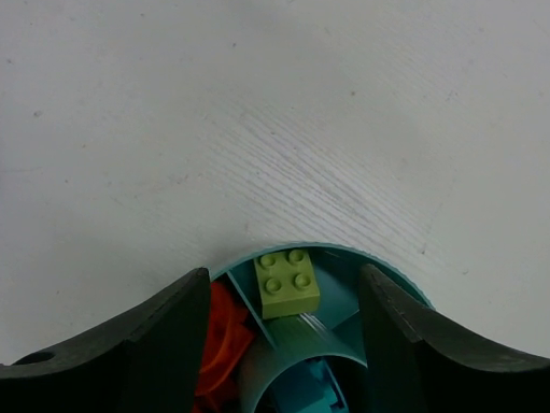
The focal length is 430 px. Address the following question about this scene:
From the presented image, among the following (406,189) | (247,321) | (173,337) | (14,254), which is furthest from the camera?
(406,189)

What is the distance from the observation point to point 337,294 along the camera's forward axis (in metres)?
0.262

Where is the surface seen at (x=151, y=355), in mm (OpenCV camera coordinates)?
(-26, 31, 89)

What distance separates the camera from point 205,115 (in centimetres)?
28.4

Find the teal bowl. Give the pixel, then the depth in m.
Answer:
(341, 286), 0.261 m

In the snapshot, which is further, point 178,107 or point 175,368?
point 178,107

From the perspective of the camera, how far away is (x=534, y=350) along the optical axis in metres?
0.310

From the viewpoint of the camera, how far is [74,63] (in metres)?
0.274

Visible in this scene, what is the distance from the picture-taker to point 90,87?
0.901 feet

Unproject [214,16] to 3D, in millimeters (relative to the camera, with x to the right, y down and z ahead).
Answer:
(-40, -126, 288)

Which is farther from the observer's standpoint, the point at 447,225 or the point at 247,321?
the point at 447,225

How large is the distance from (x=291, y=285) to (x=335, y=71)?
15.7 centimetres

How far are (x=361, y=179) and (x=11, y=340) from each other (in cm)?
24.4

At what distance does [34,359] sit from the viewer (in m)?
0.074

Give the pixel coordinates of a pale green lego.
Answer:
[287,283]

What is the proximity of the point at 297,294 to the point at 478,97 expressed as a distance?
0.689ft

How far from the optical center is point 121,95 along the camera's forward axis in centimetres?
27.7

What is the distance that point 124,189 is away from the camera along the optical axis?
274mm
